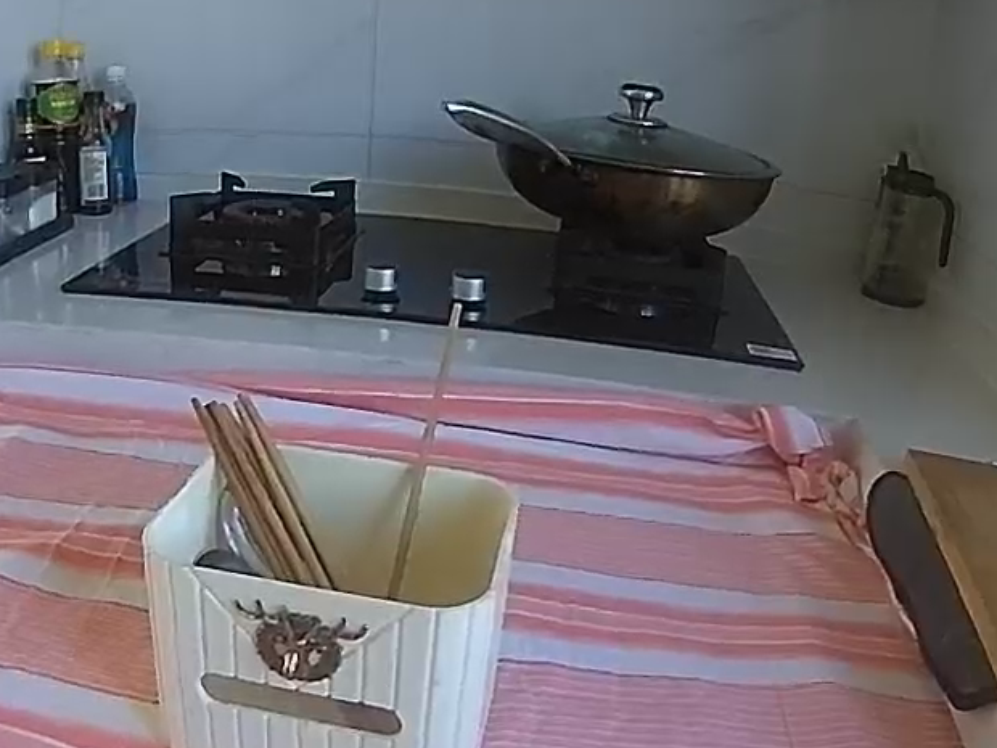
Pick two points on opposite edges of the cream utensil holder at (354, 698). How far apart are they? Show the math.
Actual size: about 15.9 cm
Opposite edges: (149, 599), (497, 650)
Size in pixels = sqrt((497 - 149)^2 + (650 - 599)^2) = 352 px
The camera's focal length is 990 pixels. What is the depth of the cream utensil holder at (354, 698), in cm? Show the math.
Distance = focal length * actual size / size in pixels = 990 * 15.9 / 352 = 44.7 cm
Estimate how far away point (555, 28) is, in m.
1.217
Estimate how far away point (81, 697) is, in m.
0.525
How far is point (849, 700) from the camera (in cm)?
52.9
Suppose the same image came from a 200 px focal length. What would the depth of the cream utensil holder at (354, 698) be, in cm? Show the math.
Distance = focal length * actual size / size in pixels = 200 * 15.9 / 352 = 9.0 cm
